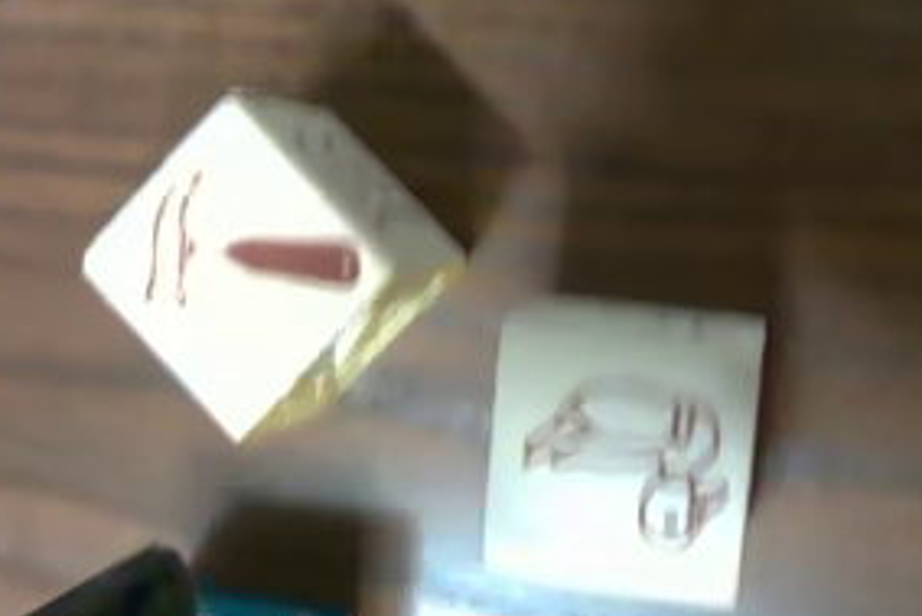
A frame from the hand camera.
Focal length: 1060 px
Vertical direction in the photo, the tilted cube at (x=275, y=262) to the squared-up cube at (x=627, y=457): down.
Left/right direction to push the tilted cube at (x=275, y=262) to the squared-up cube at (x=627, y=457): right.
